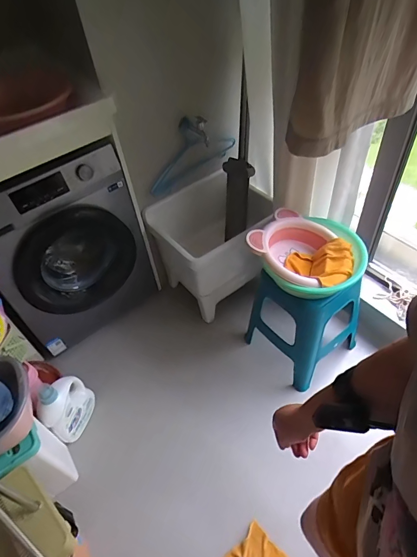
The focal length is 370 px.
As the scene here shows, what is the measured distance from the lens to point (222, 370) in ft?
5.489

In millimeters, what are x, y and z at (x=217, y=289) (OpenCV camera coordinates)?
(40, 48, 1604)

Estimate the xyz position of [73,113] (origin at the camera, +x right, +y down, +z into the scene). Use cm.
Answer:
(-45.2, -55.4, 123.2)

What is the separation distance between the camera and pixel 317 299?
1198mm

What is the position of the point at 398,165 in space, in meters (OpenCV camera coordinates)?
(0.571, -0.340, 1.106)

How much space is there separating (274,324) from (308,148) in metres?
1.058

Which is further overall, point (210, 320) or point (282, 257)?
point (210, 320)

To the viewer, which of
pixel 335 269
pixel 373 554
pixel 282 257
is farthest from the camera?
pixel 282 257

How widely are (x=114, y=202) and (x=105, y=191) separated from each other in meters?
0.060

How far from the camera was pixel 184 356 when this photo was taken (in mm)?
1734

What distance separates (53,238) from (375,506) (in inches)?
51.92

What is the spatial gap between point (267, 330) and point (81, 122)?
3.324ft

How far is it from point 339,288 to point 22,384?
97.0 centimetres

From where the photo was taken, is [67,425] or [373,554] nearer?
[373,554]

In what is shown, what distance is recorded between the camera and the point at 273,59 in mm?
1213

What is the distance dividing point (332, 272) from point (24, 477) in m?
1.089

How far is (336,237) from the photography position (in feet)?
4.316

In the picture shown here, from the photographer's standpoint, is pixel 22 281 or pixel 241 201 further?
pixel 241 201

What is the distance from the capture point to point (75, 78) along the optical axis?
126.4 cm

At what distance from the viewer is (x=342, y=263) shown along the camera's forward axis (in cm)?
120.4

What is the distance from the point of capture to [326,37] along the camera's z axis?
0.368m

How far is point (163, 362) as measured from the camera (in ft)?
5.817

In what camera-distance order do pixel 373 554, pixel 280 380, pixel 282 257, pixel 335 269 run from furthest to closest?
pixel 280 380, pixel 282 257, pixel 335 269, pixel 373 554
